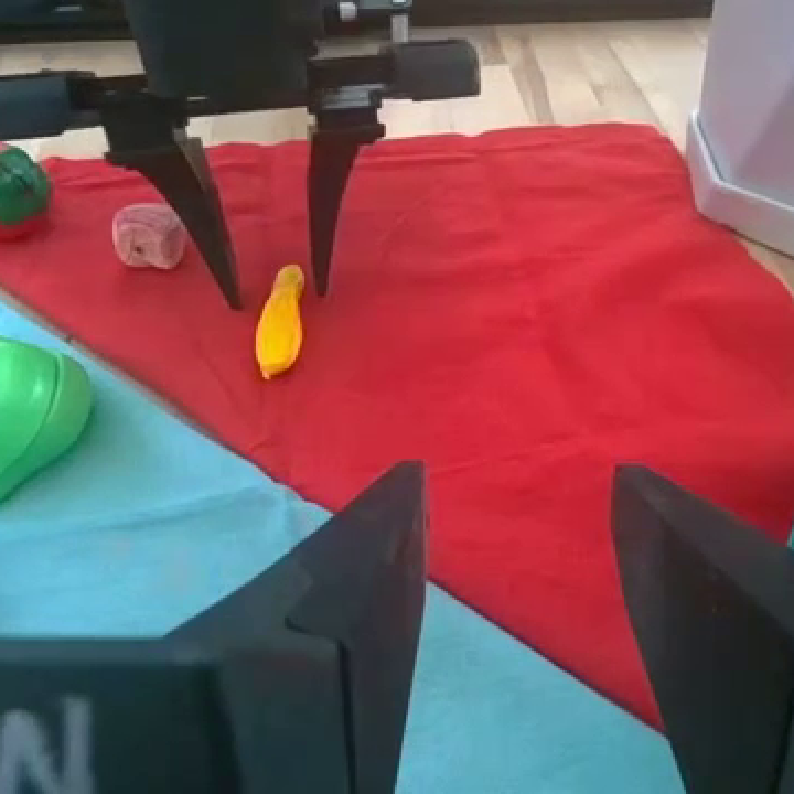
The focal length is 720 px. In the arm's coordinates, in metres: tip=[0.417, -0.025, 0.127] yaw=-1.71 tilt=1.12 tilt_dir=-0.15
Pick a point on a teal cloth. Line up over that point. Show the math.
Teal cloth: at (131, 537)
Spot straight below the gripper: (473, 771)
Error right in the image ≈ -0.117 m
Error up in the image ≈ 0.072 m
Image right, in the arm's axes = (cos(yaw), sin(yaw)) = (cos(-1.71), sin(-1.71)) = (-0.139, -0.990)
Image up, in the arm's axes = (-sin(yaw), cos(yaw)) = (0.990, -0.139)
Move = error right × image right + error up × image up = -0.117 × (-0.139, -0.990) + 0.072 × (0.990, -0.139) = (0.088, 0.106) m
New position = tip + move = (0.417, -0.025) + (0.088, 0.106) = (0.505, 0.081) m
Distance to move = √(0.088² + 0.106²) = 0.138 m
Lined up before the move (within 0.02 m)? 0.138 ≥ 0.02, so no
